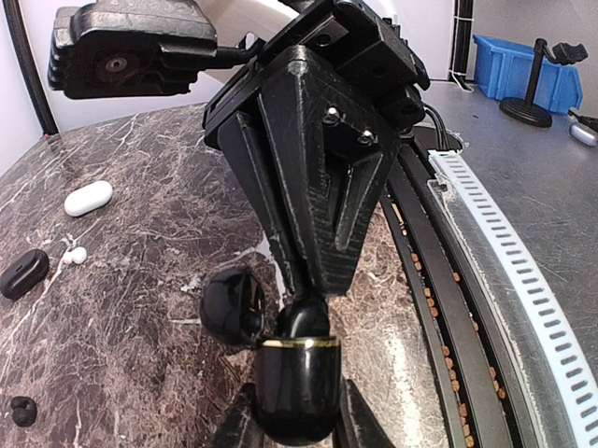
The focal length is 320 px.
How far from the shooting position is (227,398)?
0.18 metres

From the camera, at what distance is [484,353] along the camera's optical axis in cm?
18.0

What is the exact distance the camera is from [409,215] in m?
0.29

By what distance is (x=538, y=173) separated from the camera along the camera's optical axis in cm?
33.0

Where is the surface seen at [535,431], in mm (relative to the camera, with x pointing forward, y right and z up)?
(128, 151, -127)

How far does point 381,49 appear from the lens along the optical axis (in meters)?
0.11

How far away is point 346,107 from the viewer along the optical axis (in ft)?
0.38

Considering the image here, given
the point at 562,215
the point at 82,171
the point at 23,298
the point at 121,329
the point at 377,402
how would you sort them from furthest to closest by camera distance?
the point at 82,171 > the point at 562,215 > the point at 23,298 > the point at 121,329 > the point at 377,402

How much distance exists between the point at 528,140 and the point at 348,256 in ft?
1.56

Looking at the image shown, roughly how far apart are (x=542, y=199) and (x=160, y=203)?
43.8cm

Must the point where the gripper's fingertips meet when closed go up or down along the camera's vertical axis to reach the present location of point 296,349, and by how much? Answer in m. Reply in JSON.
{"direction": "up", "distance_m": 0.026}

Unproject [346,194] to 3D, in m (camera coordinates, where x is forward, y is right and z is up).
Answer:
(0.129, 0.022, 0.013)

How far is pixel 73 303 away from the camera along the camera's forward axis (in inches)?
9.28

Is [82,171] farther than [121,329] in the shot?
Yes

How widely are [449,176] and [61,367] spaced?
1.375ft

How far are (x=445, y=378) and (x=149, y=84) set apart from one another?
22.0 cm

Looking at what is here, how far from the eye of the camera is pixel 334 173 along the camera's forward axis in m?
0.14

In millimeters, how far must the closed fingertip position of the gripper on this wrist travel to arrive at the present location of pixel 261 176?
79

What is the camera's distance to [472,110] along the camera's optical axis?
0.48 m

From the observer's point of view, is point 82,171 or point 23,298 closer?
point 23,298

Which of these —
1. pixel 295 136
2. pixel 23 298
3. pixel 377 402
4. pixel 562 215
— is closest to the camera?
pixel 295 136

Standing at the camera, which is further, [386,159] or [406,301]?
[406,301]

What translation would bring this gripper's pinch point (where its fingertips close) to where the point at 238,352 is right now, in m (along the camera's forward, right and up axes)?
(0.109, -0.037, -0.031)

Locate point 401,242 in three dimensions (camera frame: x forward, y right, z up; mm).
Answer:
(266, 95, -14)

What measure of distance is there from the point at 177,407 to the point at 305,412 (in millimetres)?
148

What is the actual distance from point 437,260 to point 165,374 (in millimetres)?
225

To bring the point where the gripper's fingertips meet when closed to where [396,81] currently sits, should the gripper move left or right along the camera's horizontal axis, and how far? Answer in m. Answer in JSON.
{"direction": "right", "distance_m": 0.042}
